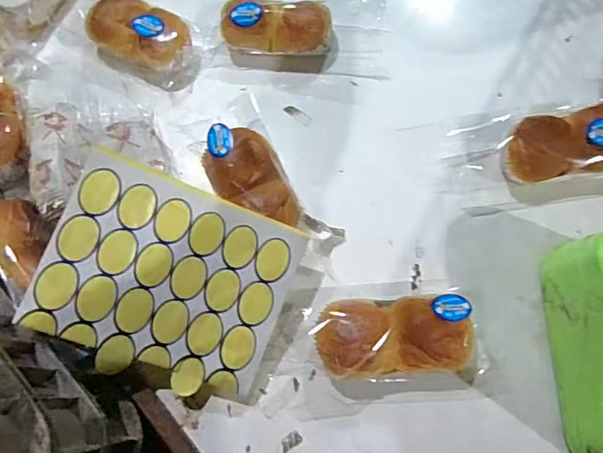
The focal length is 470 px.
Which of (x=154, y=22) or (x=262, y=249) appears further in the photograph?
(x=154, y=22)

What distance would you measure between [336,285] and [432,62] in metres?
0.307

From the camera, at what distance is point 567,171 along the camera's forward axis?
0.505 meters

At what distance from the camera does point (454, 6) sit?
60.3 centimetres

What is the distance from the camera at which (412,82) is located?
1.878 ft

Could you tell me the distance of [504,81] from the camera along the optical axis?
568 millimetres

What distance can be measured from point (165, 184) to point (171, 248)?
60 millimetres

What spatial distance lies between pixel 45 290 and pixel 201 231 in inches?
5.55

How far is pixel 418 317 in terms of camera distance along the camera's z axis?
0.443 meters

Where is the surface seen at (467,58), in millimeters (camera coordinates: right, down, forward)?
(208, -210, 580)

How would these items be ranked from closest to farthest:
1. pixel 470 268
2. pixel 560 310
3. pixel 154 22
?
1. pixel 560 310
2. pixel 470 268
3. pixel 154 22

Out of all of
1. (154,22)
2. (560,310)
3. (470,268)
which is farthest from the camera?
(154,22)

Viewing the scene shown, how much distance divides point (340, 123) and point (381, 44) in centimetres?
12.4

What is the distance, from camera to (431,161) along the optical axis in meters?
0.540

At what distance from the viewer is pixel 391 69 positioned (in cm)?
57.9

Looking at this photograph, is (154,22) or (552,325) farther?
(154,22)

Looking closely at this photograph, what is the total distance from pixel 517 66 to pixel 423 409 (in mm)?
419

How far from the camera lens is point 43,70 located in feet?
1.901

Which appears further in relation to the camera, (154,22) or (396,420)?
(154,22)

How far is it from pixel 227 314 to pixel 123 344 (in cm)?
9.6

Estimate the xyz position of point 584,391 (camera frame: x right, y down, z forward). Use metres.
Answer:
(0.248, 0.144, 0.415)

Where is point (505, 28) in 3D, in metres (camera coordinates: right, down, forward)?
(0.260, -0.253, 0.591)

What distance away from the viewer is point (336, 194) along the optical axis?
53.3 centimetres
